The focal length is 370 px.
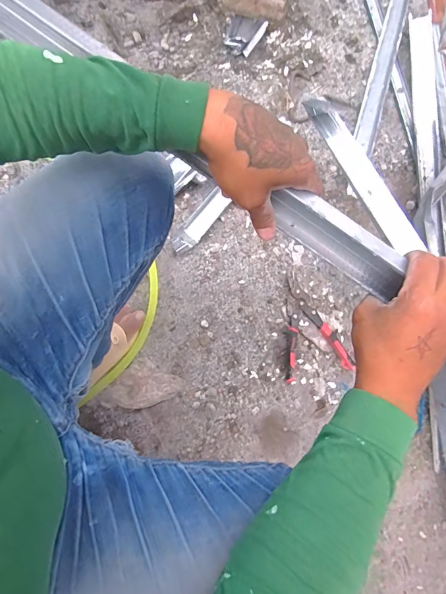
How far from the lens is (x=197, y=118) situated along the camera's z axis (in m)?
0.261

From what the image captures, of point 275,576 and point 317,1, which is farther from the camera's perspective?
point 317,1

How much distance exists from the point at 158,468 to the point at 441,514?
0.615 meters

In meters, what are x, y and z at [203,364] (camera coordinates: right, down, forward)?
(-0.037, 0.133, 0.766)

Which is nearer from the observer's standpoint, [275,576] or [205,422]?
[275,576]

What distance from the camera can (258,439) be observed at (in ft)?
2.456

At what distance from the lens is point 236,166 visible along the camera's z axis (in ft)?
0.941

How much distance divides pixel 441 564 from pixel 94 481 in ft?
2.259

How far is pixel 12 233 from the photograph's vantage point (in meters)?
0.384

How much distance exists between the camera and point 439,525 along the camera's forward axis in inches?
28.83

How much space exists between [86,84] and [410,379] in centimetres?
35.3

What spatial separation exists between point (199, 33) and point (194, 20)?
44 millimetres

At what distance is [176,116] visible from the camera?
258mm

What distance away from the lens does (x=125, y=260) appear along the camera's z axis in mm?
417

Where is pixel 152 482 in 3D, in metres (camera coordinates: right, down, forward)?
(-0.075, 0.198, 0.423)

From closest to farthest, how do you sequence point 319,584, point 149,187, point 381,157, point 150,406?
point 319,584 → point 149,187 → point 150,406 → point 381,157

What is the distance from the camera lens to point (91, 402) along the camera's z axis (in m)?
0.742

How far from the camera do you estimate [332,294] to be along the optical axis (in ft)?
2.640

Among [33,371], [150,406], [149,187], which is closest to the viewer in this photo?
[149,187]

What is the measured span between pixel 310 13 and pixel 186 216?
2.251ft

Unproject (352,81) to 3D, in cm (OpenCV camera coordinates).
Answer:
(33.8, -56.7, 89.5)

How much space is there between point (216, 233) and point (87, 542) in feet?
1.909
